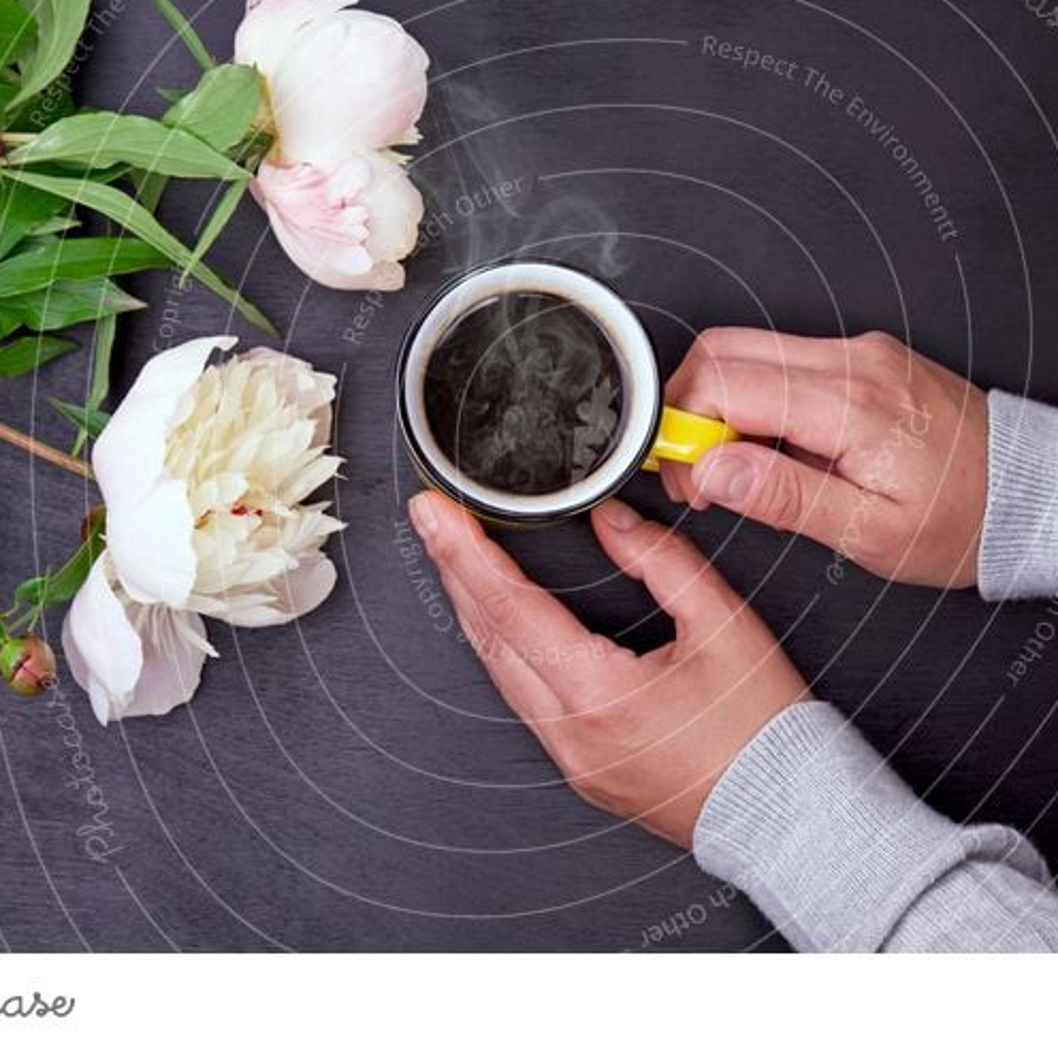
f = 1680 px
How far do you reckon pixel column 640, row 395 is from the black coffee in mug near column 536, row 393? 3.9 cm
Quick check: how far is the white peony flower near column 201, row 521 from the pink peony flower near column 335, row 131? 14.0 cm
What's the straight distance from pixel column 717, row 596 over to pixel column 690, row 773? 6.8 cm
Of the two, pixel column 690, row 773 and the white peony flower near column 201, row 521, which one is farther back? pixel column 690, row 773
Find the depth of the black coffee in mug near column 536, row 393. 60.1 cm
